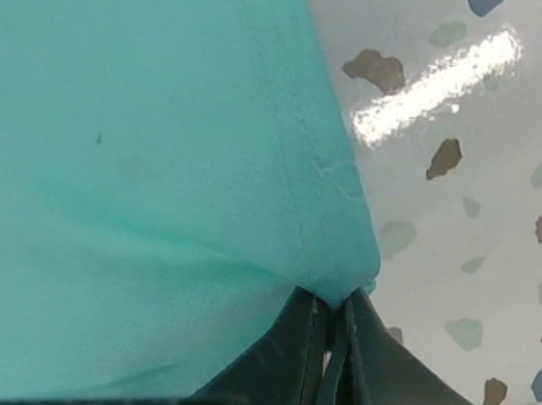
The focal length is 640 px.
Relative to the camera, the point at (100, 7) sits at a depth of one hundred eighty-seven millimetres.
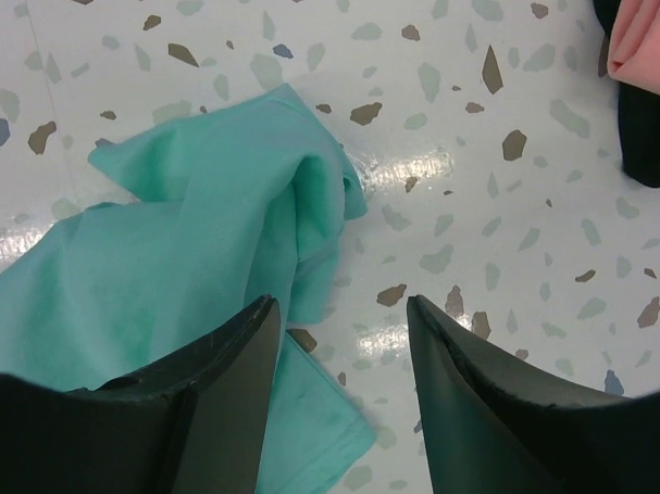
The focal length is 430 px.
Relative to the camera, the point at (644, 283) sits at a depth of two hundred sixty-eight millimetres.
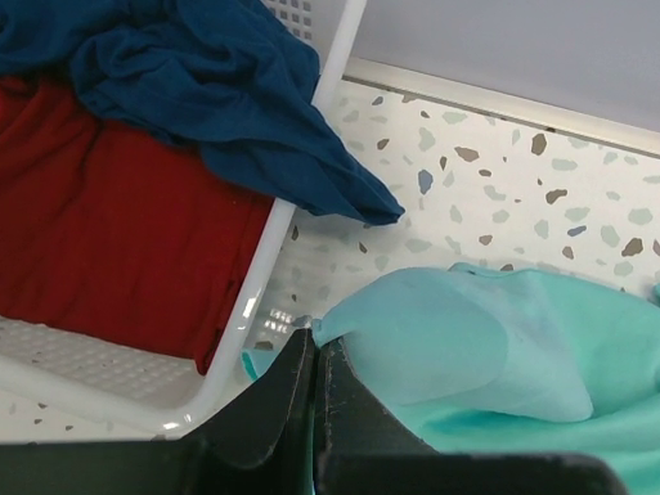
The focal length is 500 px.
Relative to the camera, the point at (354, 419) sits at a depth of eighty-three millimetres.
